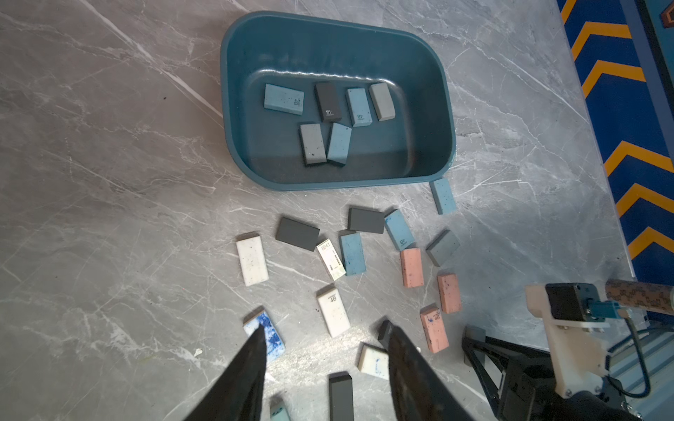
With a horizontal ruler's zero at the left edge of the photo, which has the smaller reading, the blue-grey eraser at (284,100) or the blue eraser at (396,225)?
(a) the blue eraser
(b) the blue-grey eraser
(b)
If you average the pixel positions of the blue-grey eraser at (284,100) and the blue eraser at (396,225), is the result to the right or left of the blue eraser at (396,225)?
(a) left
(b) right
(a)
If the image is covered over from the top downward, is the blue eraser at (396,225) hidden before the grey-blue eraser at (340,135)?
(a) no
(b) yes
(a)
